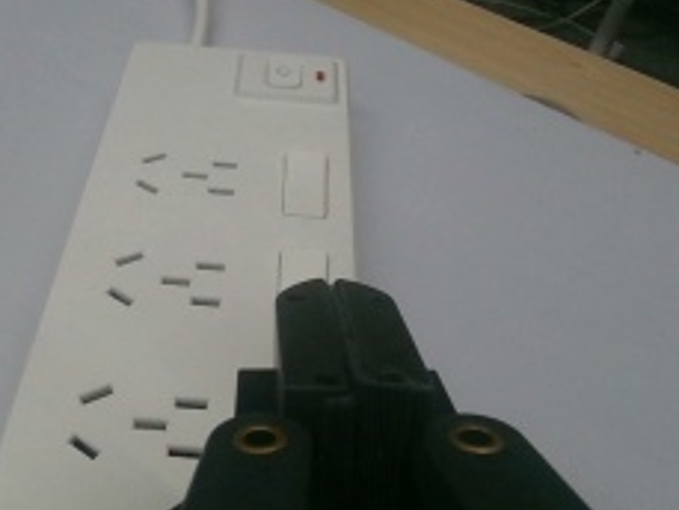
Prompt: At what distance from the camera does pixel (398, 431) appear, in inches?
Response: I'd estimate 3.0 in.

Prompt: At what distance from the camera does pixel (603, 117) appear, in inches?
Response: I'd estimate 12.9 in.

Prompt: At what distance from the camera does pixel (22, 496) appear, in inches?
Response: I'd estimate 5.2 in.

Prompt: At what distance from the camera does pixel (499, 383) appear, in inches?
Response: I'd estimate 7.8 in.

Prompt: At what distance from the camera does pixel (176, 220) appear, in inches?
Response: I'd estimate 7.6 in.

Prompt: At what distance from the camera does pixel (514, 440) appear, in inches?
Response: I'd estimate 2.8 in.

